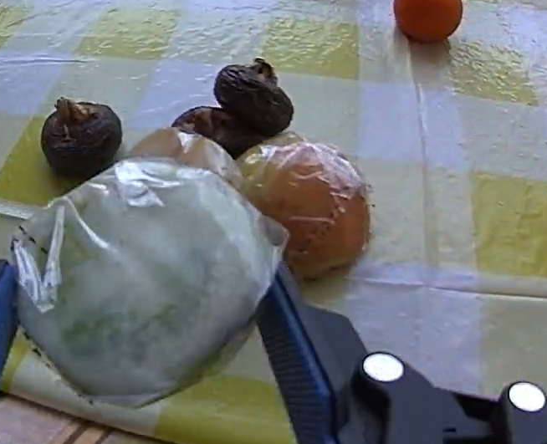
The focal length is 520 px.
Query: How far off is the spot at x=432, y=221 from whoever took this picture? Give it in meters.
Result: ~0.225 meters
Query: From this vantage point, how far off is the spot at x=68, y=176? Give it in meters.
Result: ~0.228 meters
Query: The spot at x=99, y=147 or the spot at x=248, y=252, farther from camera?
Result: The spot at x=99, y=147
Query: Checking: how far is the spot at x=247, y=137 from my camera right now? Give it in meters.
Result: ~0.228 meters
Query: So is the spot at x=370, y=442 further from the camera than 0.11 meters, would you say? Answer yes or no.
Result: No
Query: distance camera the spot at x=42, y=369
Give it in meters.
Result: ~0.177 meters
